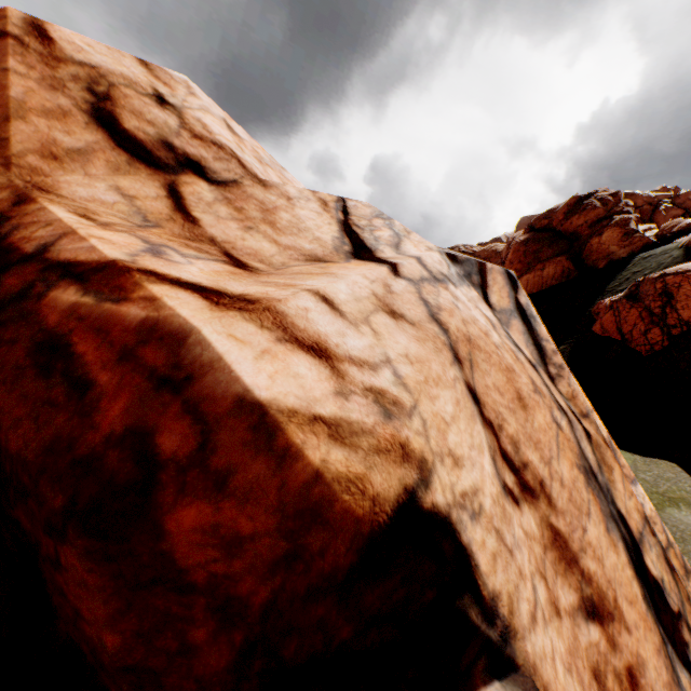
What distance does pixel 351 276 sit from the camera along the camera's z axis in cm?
332

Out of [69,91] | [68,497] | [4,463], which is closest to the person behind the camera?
[68,497]

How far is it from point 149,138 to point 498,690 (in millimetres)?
5452

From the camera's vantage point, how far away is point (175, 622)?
1.61 meters

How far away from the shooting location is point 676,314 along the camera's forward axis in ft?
54.3

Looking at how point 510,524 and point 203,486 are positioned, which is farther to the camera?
point 510,524

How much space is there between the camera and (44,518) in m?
1.73

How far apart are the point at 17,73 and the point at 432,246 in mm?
5124

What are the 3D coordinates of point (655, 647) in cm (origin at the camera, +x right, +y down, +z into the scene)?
(399, 388, 444)

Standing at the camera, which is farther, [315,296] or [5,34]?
[5,34]

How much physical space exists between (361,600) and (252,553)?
0.65 m

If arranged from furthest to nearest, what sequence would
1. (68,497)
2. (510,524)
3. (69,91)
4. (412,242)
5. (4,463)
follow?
(412,242), (69,91), (510,524), (4,463), (68,497)

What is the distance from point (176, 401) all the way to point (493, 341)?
419cm

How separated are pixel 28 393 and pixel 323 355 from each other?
163 cm

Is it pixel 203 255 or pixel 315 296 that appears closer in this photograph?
pixel 315 296

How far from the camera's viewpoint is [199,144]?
4.04 meters

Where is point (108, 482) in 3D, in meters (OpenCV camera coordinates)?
(-1.11, 0.64, 1.62)

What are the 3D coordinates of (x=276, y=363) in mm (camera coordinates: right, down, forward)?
(-404, 105, 2035)

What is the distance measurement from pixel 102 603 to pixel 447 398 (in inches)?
101

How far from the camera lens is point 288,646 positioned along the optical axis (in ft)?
5.71

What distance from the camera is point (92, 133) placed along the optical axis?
3326 mm

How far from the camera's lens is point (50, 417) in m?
1.78

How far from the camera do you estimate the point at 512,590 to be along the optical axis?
2525 millimetres
